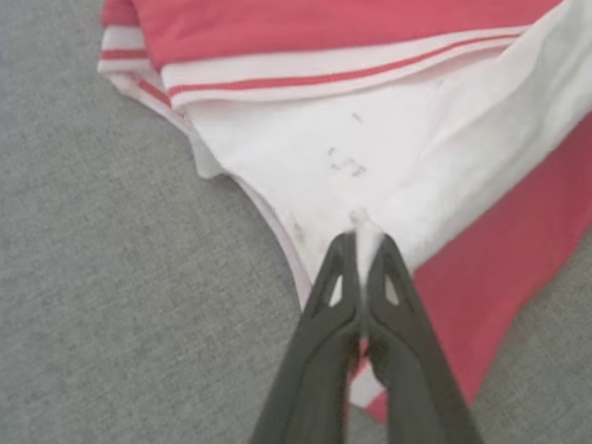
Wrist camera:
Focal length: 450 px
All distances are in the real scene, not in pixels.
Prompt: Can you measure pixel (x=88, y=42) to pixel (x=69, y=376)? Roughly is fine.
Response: About 13 centimeters.

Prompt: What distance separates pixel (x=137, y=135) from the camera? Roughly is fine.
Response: About 17 centimeters.

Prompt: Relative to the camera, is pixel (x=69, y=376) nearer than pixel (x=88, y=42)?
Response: Yes.

